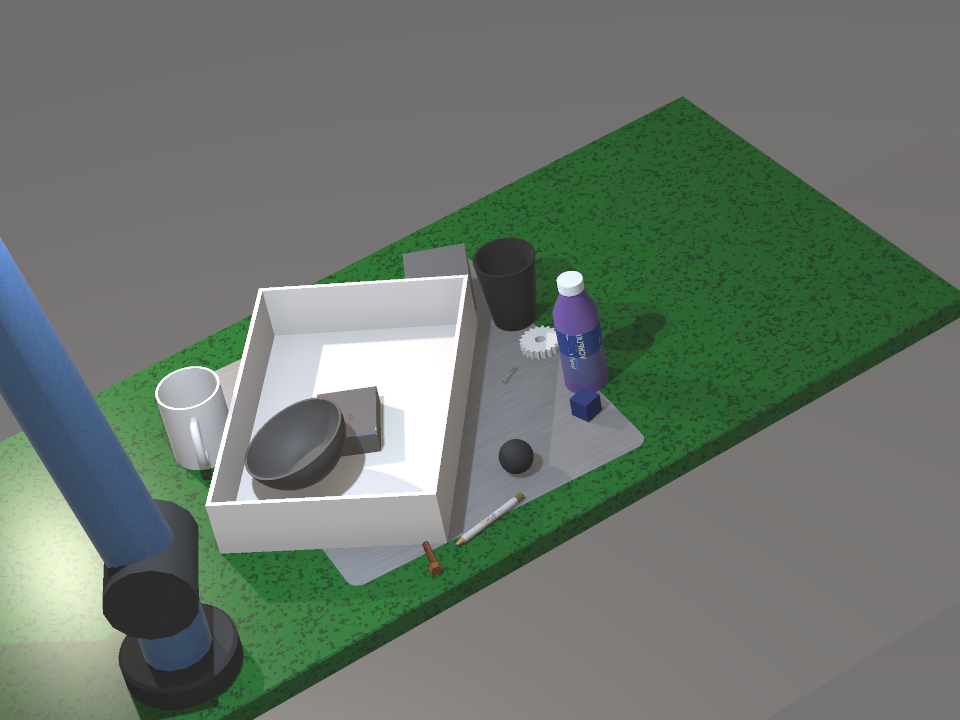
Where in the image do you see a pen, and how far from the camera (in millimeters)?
(490, 519), 2743 millimeters

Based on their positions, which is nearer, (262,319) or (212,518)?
(212,518)

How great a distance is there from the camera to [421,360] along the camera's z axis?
2.98m

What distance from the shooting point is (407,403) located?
9.583 feet

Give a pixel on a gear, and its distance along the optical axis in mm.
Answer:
[539,342], 2956 mm

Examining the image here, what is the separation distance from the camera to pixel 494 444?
9.339ft

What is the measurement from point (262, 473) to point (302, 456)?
55mm

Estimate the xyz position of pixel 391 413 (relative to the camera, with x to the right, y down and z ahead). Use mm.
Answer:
(-104, 63, 2912)

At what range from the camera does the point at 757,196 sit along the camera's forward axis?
3125 mm

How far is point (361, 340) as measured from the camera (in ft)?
9.92

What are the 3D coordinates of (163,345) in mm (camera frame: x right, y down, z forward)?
(-547, -25, 4267)

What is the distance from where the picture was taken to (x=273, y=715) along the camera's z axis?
3572 millimetres

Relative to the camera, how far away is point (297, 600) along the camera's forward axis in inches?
106.45

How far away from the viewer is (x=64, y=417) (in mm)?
2374

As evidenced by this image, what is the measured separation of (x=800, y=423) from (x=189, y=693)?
5.027 ft

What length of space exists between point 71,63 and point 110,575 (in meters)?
2.68

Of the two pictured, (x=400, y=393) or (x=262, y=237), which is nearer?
(x=400, y=393)

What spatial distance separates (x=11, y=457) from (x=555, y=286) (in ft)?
2.27

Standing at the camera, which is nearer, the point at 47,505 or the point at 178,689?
the point at 178,689
